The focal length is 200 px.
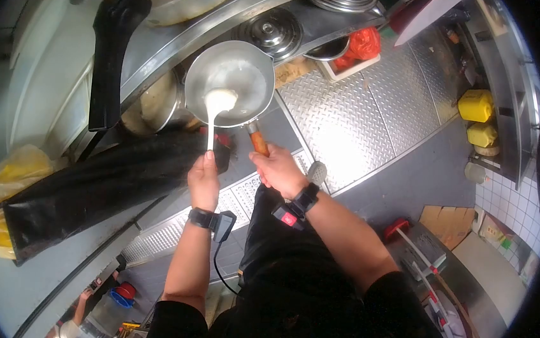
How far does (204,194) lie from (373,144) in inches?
47.78

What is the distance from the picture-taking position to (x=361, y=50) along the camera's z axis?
67.1 cm

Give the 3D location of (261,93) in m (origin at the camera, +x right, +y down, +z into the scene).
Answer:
(-0.018, -0.188, 0.459)

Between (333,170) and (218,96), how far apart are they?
1098 millimetres

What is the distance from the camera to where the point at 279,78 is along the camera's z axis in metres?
0.983

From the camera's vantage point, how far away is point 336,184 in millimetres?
1310

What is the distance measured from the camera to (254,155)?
0.400 metres

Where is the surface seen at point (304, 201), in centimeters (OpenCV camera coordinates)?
(6.3, 5.9, 34.6)

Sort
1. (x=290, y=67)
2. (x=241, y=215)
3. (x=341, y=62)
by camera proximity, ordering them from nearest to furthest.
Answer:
(x=341, y=62)
(x=290, y=67)
(x=241, y=215)

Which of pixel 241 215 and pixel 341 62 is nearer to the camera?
pixel 341 62

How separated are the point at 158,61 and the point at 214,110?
142 mm

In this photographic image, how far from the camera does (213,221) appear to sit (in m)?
0.382

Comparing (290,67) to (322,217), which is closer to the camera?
(322,217)

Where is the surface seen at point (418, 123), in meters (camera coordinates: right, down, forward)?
(1.106, -0.330, 1.112)

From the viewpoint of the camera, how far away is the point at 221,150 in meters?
1.043

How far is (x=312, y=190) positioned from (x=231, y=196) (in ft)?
3.604

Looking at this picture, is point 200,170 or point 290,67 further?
point 290,67

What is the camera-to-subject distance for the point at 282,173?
363 mm

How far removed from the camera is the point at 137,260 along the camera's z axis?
62.08 inches

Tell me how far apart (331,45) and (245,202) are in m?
1.101

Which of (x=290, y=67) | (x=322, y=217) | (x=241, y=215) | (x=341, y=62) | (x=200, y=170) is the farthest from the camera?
(x=241, y=215)

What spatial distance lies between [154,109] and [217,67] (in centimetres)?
34.7

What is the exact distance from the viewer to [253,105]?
0.469 metres
